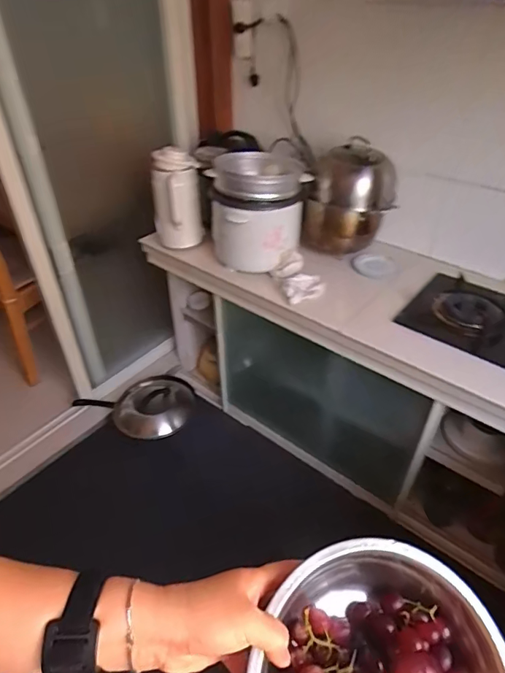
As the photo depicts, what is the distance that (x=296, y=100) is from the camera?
4.256 ft

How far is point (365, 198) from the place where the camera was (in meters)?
1.208

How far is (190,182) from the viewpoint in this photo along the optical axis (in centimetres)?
132.6

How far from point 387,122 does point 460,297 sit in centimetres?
57.8

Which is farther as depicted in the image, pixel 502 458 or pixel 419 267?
pixel 419 267

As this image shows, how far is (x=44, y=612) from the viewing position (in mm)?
299

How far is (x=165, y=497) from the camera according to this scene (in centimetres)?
177.4

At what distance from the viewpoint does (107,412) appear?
174.9cm

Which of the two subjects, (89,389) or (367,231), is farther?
(89,389)

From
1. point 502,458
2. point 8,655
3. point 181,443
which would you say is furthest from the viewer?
point 181,443

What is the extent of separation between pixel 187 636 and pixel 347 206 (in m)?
1.146

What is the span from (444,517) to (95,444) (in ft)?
4.260

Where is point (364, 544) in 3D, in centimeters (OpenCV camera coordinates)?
(9.5, 17.6, 37.0)

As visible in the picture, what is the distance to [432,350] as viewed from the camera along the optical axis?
1.100 m

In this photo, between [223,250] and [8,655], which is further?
[223,250]

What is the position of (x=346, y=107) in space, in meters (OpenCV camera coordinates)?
(0.279, -0.681, 1.304)

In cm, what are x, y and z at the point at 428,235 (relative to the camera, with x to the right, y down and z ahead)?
(54.9, -31.6, 137.0)

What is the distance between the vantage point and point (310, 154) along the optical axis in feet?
4.778

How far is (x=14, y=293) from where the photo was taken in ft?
5.577

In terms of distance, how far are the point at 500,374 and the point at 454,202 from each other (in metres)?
0.587

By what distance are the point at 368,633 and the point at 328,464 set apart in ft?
4.244

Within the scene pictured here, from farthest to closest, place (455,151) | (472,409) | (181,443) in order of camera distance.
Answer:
(181,443) > (455,151) > (472,409)

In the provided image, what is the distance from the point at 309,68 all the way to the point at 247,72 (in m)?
0.295
